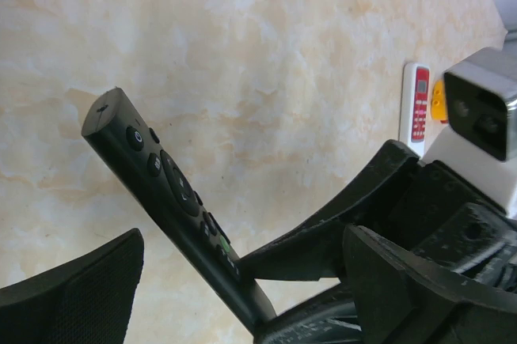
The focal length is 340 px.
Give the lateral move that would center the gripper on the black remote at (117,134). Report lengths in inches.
Left by 1.7 in.

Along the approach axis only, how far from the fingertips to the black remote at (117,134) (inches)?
~0.3 in.

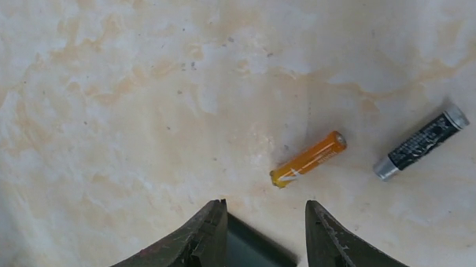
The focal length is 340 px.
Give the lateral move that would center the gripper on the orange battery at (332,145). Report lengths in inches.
Right by 1.2 in.

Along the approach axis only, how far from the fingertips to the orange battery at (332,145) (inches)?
~1.0 in.

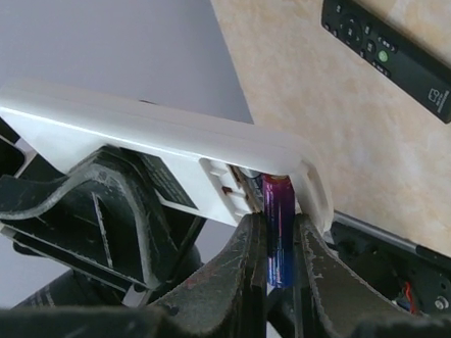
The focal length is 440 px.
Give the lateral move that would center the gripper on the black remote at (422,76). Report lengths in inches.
Right by 4.0 in.

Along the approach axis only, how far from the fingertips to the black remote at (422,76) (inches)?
~7.0 in.

